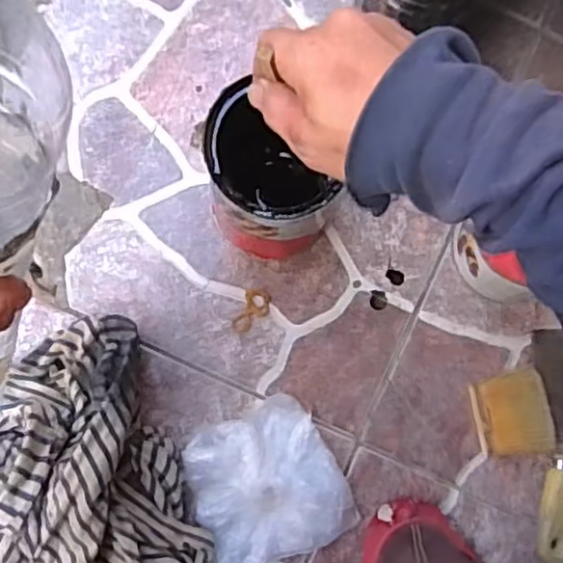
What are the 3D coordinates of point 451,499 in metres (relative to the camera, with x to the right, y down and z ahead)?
(0.145, 0.187, 0.547)

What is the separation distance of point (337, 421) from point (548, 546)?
8.03 inches

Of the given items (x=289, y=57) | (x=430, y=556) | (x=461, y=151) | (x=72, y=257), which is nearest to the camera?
(x=461, y=151)

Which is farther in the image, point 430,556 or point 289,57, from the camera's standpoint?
point 430,556

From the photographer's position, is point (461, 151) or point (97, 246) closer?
point (461, 151)

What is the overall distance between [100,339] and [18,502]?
136 mm

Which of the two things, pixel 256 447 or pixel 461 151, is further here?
pixel 256 447

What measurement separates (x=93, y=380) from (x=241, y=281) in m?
0.148

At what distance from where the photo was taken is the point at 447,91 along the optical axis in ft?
0.977

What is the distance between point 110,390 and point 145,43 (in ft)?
1.010

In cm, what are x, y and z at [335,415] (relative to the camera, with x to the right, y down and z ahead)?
(4.5, 11.4, 55.0)

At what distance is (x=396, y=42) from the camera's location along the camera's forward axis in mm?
310

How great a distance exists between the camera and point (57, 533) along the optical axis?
44.4 cm

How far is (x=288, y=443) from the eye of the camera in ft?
1.702

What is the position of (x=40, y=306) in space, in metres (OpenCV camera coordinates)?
(-0.202, 0.022, 0.549)

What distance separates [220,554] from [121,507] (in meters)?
0.098

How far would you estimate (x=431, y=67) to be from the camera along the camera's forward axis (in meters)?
0.302

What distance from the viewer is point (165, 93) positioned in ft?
1.933

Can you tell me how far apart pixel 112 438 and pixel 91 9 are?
374 mm

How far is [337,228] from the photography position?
57.5 centimetres

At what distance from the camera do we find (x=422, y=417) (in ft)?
1.805

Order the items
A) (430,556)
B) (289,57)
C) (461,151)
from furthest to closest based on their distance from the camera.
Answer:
(430,556) → (289,57) → (461,151)

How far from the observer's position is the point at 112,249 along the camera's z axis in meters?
0.562
